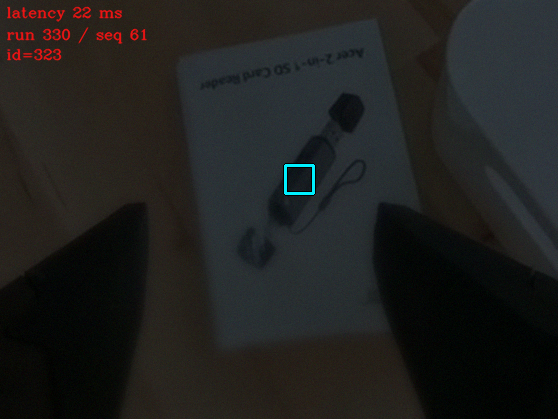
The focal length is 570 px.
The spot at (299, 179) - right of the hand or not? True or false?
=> true
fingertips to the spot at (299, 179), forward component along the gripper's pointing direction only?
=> 4.1 inches
